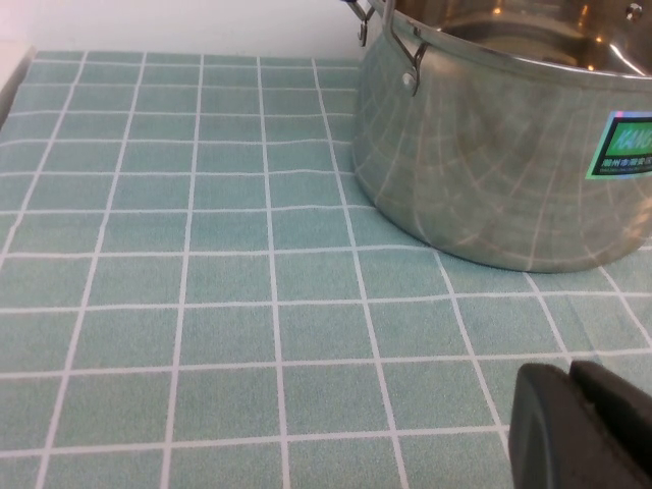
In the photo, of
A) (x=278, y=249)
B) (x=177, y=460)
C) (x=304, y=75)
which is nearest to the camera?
(x=177, y=460)

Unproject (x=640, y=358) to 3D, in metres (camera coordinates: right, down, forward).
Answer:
(0.167, 0.056, 0.326)

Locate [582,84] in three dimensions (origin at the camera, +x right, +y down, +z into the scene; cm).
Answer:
(11.6, -7.6, 27.8)

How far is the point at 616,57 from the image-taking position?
46.5 cm

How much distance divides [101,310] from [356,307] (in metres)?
0.14

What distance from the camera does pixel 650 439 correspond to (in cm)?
8.5

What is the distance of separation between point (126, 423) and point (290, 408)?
7.3 centimetres

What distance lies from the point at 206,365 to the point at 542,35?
1.204 ft

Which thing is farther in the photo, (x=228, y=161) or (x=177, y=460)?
(x=228, y=161)

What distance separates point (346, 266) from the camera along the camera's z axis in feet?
1.19

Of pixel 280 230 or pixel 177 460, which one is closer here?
pixel 177 460

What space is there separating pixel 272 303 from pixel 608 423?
0.26 metres

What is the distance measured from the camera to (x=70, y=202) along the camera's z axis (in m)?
0.39

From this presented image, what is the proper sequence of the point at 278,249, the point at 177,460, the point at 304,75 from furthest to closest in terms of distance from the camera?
1. the point at 304,75
2. the point at 278,249
3. the point at 177,460

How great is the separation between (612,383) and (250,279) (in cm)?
26.4

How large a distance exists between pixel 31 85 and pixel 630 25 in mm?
463

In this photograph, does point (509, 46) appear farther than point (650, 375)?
Yes

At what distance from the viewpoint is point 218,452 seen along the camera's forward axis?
0.27 metres

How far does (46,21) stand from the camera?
53.6 centimetres

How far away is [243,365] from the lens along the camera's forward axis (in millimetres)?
304

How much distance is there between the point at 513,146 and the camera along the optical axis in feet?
1.02

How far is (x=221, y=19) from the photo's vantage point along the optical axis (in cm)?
54.7

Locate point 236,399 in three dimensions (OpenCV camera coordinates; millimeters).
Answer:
(-40, 69, 288)
